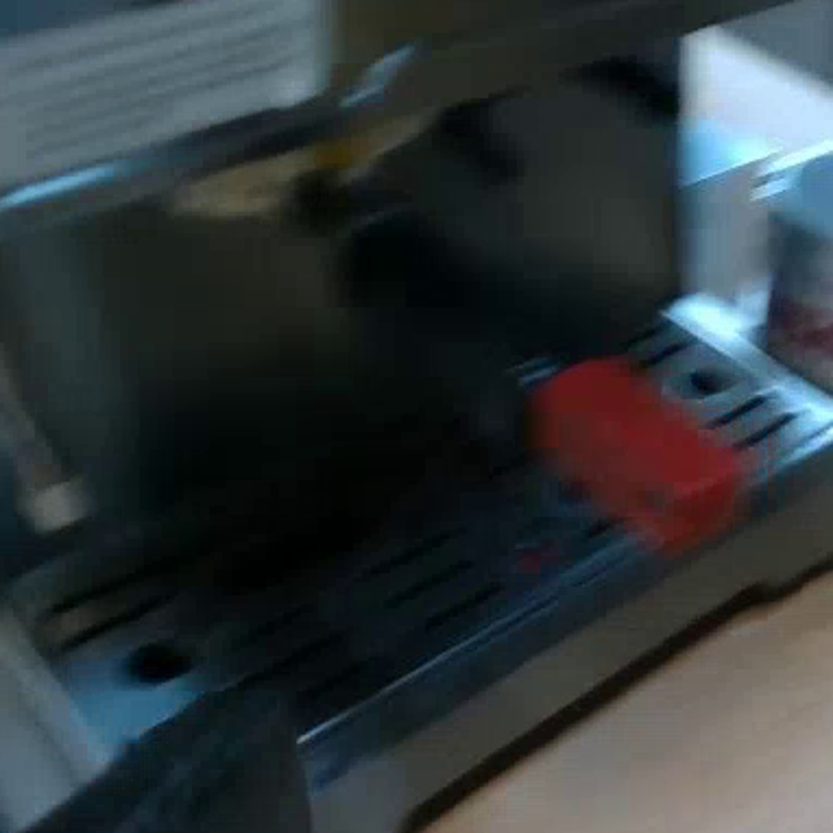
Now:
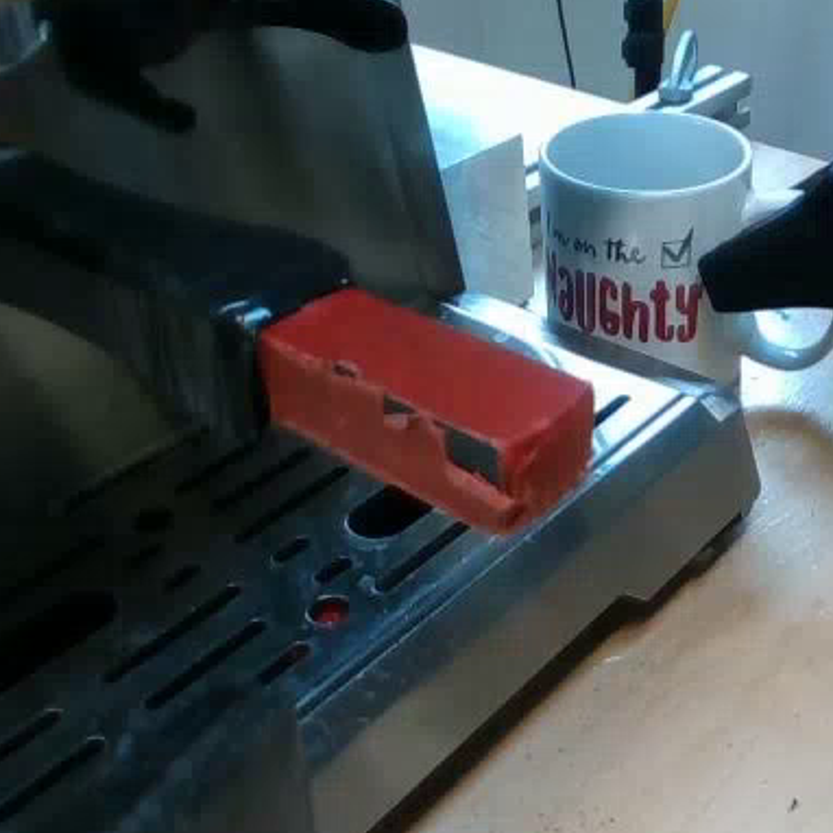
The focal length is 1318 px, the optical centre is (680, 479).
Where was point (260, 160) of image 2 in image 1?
[538, 175]
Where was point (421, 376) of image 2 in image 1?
[627, 438]
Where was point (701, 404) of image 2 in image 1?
out of view
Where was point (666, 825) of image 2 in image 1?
[754, 773]
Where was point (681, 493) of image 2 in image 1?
[824, 506]
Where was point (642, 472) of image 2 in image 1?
[792, 484]
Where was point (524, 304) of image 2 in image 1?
[732, 297]
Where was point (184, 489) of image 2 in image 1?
[432, 427]
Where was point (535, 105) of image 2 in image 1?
[781, 109]
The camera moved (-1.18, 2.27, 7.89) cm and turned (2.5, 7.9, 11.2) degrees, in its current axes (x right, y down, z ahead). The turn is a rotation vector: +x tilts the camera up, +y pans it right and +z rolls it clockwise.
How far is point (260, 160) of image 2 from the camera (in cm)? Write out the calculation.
Match in image 1: (538, 175)
Lens distortion: small
With the camera's turn undone = (538, 175) rotated by (-2.5, -7.9, -11.2) degrees = (301, 279)
Parallax in y = 279 − 160 = 119 px
Pixels from centre = 279 − 479 = -200 px
Depth = (focal length × move down − pixels from centre × move ahead) / parallax = (1318 × 2.27 − (-200) × 7.89) / 119 = (2991.86 − (-1578)) / 119 = 4569.86 / 119 = 38.4 cm
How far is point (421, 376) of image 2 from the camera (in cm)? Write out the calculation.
Match in image 1: (627, 438)
Lens distortion: small
With the camera's turn undone = (627, 438) rotated by (-2.5, -7.9, -11.2) degrees = (443, 524)
Parallax in y = 524 − 376 = 148 px
Pixels from centre = 524 − 479 = 45 px
Depth = (focal length × move down − pixels from centre × move ahead) / parallax = (1318 × 2.27 − 45 × 7.89) / 148 = (2991.86 − 355.05) / 148 = 2636.81 / 148 = 17.8 cm
